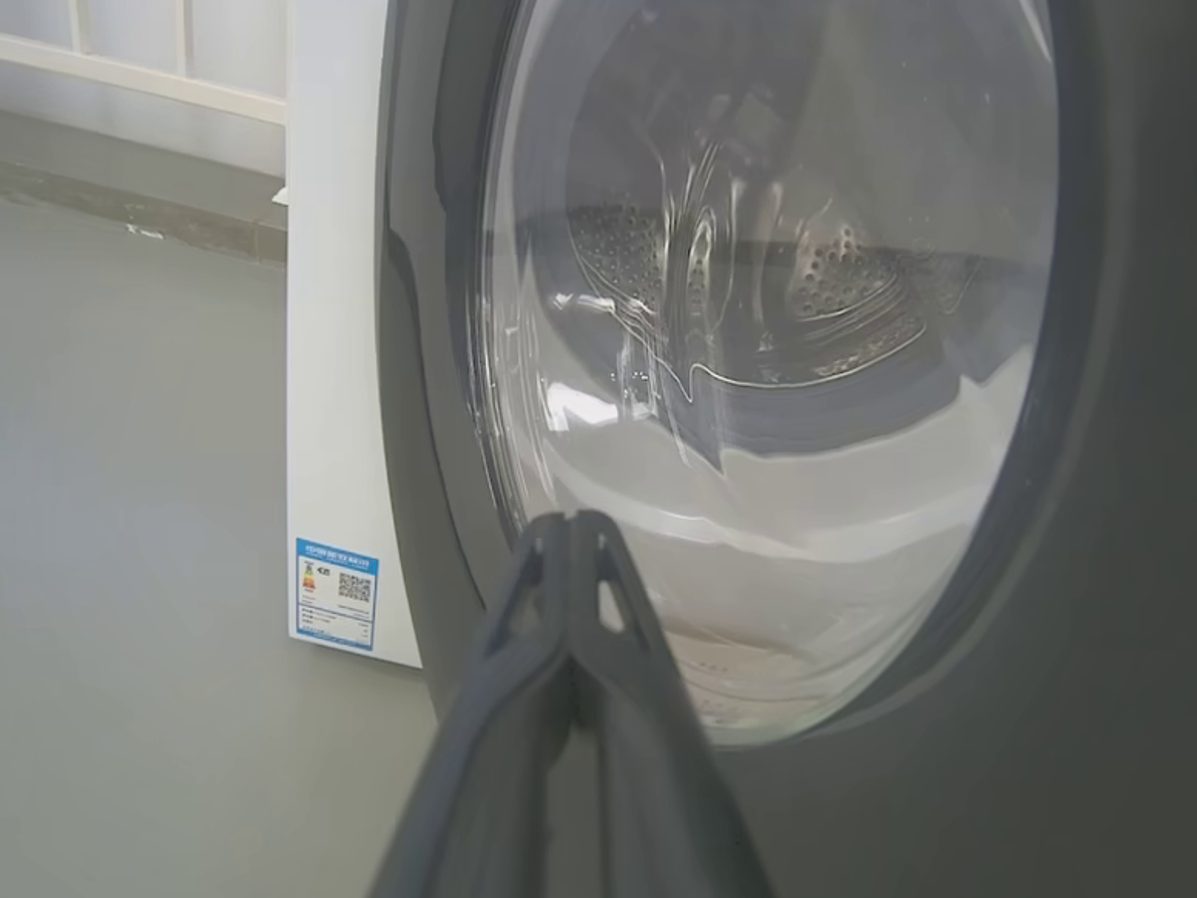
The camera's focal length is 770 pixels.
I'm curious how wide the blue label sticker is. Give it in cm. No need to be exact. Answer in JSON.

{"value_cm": 6}

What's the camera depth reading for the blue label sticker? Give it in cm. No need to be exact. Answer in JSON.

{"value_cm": 58}

